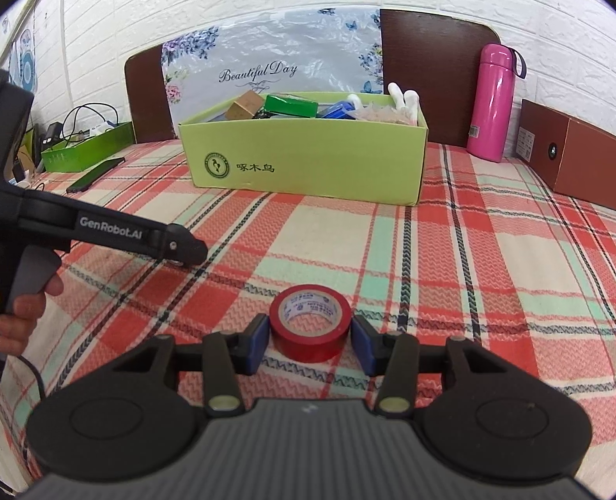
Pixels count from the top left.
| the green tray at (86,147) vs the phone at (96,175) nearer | The phone. |
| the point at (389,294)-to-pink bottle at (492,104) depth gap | 0.142 m. |
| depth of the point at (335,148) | 0.271 m. |
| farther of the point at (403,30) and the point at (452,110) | The point at (452,110). |
